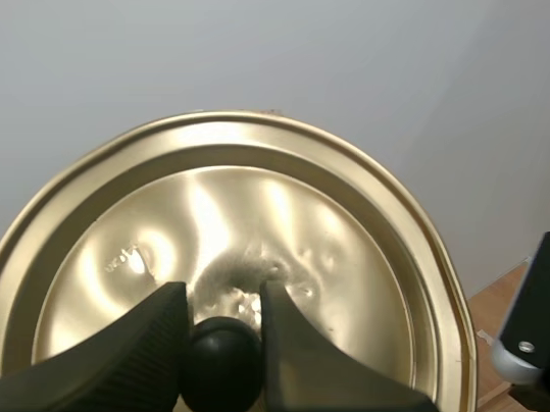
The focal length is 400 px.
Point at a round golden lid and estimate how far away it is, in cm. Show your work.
Position in the image: (326, 250)
Edges: (2, 239), (461, 287)
Span in pixels = √((461 - 2)² + (287 - 239)²) = 462 px
True span ≈ 15.8 cm
Depth = focal length × true span / span in pixels = 400 × 15.8 / 462 = 13.7 cm
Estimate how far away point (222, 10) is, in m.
0.355
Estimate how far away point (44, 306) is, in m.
0.143
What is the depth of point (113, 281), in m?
0.144
